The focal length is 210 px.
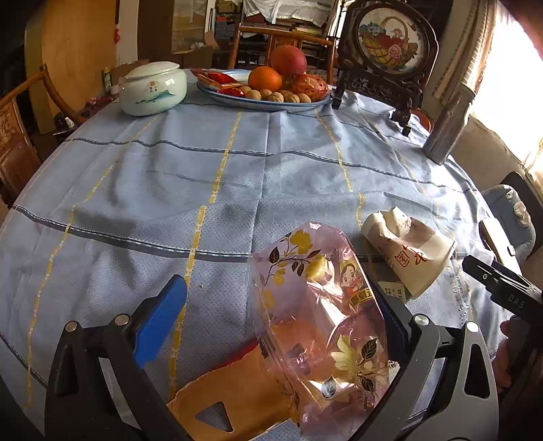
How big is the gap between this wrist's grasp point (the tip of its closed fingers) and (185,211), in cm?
9.1

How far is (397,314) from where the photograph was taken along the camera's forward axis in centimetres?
6.9

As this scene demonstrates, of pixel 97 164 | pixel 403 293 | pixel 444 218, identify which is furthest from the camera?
pixel 444 218

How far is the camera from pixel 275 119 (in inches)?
12.68

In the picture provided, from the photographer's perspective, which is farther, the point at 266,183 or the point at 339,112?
the point at 339,112

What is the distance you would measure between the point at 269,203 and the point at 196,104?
28.2cm

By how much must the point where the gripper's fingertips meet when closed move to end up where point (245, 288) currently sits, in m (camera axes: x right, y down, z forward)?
(-0.019, 0.017, 0.013)

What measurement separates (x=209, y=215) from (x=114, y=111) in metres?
0.373

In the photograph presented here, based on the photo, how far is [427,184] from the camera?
0.294 m

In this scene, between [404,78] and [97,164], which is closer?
[97,164]

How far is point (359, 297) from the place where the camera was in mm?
80

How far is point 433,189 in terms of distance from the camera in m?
0.288

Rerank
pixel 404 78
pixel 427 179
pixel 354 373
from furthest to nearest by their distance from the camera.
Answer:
pixel 404 78, pixel 427 179, pixel 354 373

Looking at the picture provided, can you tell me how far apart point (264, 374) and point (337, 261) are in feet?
0.277

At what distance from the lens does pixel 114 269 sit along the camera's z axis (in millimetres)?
127

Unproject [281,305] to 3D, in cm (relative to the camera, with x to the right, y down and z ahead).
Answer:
(0.4, 3.9, 8.7)

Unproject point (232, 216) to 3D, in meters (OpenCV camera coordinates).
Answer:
(-0.034, 0.000, 0.178)

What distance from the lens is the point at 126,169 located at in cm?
19.9

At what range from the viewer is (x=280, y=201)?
0.197 meters

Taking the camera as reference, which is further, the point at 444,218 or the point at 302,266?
the point at 444,218

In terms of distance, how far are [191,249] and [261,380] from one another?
4.28 inches

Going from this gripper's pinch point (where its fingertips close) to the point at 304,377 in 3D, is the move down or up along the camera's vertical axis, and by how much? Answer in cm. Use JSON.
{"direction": "down", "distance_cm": 3.1}

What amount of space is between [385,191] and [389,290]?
15.8cm

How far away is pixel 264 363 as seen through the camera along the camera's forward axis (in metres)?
0.104

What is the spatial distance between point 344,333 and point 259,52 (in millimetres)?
3958

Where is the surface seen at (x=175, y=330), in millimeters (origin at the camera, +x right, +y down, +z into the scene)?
(-65, 76, 113)

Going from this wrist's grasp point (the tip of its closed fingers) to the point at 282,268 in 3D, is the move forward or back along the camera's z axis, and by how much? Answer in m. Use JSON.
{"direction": "back", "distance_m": 0.036}
